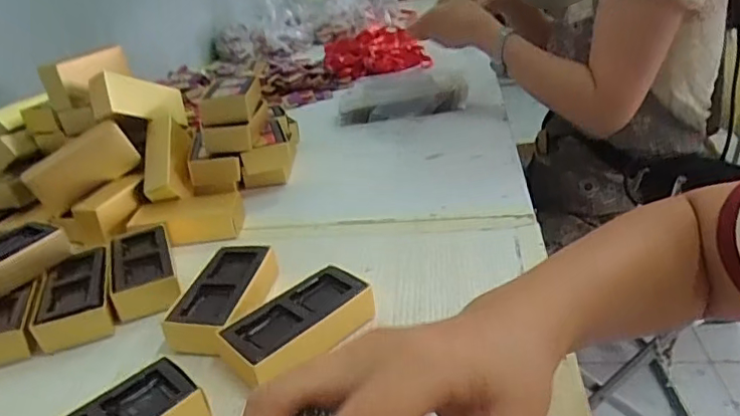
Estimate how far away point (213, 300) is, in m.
0.473
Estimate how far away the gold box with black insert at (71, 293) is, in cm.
51.9
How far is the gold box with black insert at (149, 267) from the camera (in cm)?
54.7
